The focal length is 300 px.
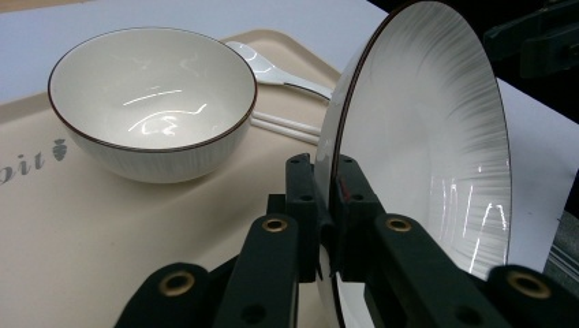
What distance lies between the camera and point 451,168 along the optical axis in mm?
196

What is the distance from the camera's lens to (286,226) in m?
0.073

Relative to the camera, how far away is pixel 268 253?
0.063m

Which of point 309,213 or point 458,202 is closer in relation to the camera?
point 309,213

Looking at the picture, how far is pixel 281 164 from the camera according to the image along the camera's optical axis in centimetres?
24.0

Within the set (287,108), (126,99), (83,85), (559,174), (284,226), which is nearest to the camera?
(284,226)

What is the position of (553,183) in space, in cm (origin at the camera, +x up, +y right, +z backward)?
(-2.1, 27.8, -30.8)

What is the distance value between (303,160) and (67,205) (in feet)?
0.535

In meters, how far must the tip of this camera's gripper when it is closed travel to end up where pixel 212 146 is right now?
0.072

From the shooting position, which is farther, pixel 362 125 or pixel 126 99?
pixel 126 99

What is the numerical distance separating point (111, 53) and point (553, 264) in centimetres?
37.3

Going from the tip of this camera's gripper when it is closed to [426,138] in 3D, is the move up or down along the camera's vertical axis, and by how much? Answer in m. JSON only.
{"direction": "up", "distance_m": 0.023}

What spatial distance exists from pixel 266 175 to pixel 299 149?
0.135 feet

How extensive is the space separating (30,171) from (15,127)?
0.043 m

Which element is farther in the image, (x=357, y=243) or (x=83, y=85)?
(x=83, y=85)

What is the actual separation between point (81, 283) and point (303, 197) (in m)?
0.152

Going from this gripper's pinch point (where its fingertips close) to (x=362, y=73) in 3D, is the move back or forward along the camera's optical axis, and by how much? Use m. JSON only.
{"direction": "forward", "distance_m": 0.033}

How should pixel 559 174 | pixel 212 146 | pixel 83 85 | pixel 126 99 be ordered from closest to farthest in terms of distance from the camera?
pixel 212 146, pixel 83 85, pixel 126 99, pixel 559 174

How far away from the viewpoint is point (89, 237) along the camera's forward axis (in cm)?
17.6

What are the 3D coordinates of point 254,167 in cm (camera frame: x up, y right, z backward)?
(-0.3, -2.6, -23.3)

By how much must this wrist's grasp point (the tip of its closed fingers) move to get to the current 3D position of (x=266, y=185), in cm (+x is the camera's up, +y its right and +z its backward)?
(-1.0, -2.7, -11.3)

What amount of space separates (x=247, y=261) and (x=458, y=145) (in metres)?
0.184

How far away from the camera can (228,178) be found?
22.2 centimetres

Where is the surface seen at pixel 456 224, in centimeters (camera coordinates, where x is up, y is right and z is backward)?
(-4.0, 11.0, -19.2)

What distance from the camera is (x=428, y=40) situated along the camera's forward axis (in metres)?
0.161

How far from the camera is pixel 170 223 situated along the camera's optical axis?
0.192 m

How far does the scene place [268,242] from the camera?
6.7 cm
